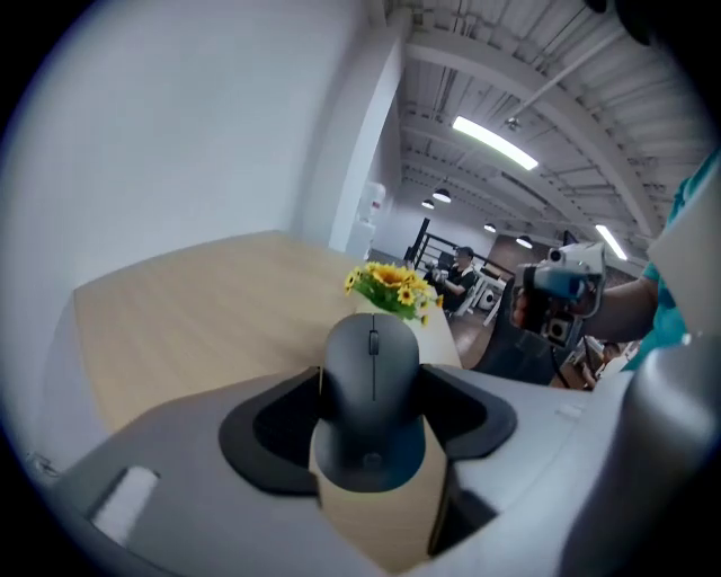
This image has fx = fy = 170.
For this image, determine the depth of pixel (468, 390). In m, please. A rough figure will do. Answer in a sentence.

From where the picture was taken, pixel (468, 390) is about 0.07m away.

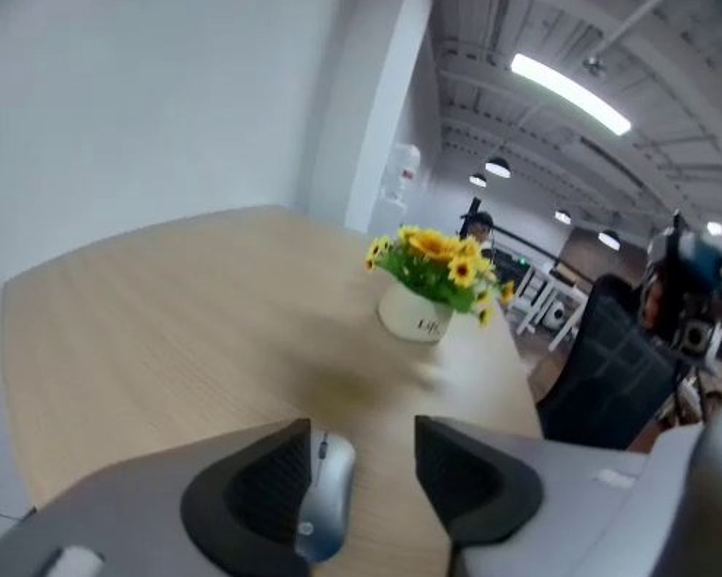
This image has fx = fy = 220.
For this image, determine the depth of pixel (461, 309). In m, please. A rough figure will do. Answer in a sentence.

From where the picture was taken, pixel (461, 309) is about 0.29m away.

